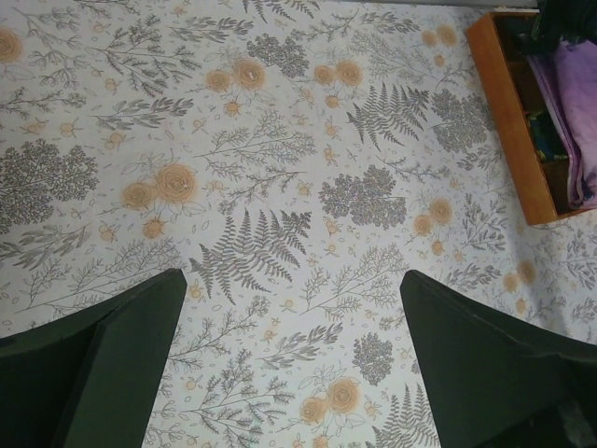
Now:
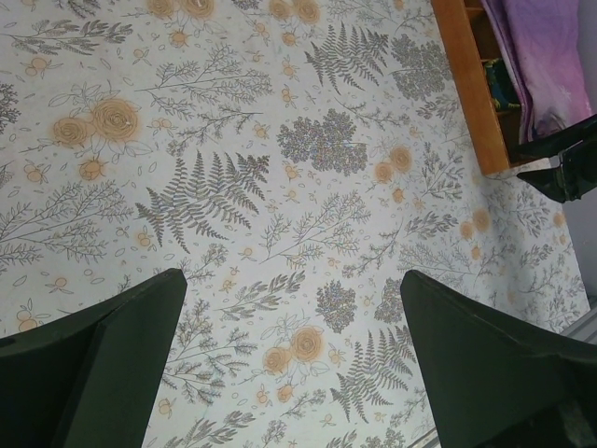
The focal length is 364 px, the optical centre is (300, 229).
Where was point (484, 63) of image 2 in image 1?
[528, 115]
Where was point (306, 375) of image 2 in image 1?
[341, 427]
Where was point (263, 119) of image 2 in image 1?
[306, 178]
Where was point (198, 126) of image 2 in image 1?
[246, 186]
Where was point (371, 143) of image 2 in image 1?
[411, 196]
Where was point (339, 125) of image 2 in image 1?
[378, 180]
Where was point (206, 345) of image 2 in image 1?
[247, 393]
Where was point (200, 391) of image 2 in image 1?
[239, 437]
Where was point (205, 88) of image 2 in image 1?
[254, 151]
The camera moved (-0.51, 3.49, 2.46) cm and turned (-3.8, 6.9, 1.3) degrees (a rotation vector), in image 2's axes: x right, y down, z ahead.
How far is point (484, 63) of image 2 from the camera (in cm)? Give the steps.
Same point in image 1: (528, 115)
Lens distortion: small
Corrected for the turn = (528, 115) rotated by (3.8, -6.9, -1.3) degrees = (473, 92)
Shift in y = 92 - 63 = 29 px
Pixels from centre = 92 - 229 = -137 px
Depth = (focal length × move down - pixels from centre × move ahead) / shift = (364 × 3.49 - (-137) × 2.46) / 29 = (1270.36 - (-337.02)) / 29 = 1607.38 / 29 = 55.4 cm
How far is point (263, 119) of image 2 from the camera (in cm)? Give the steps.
Same point in image 1: (306, 178)
Lens distortion: small
Corrected for the turn = (306, 178) rotated by (3.8, -6.9, -1.3) degrees = (260, 153)
Shift in y = 153 - 119 = 34 px
Pixels from centre = 153 - 229 = -76 px
Depth = (focal length × move down - pixels from centre × move ahead) / shift = (364 × 3.49 - (-76) × 2.46) / 34 = (1270.36 - (-186.96)) / 34 = 1457.32 / 34 = 42.9 cm
